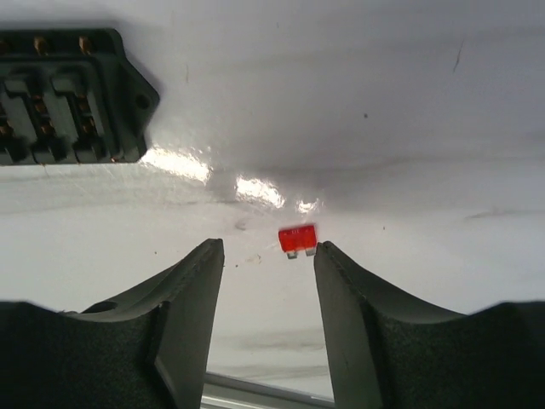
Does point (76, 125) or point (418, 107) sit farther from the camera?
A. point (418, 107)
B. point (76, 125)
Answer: A. point (418, 107)
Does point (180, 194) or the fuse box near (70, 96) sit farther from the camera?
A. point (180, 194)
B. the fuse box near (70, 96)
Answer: A. point (180, 194)
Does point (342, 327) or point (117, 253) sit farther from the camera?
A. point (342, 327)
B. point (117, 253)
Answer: B. point (117, 253)
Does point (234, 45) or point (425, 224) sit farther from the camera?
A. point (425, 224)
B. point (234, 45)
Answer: A. point (425, 224)
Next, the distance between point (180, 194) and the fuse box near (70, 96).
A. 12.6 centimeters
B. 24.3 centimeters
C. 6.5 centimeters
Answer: C. 6.5 centimeters
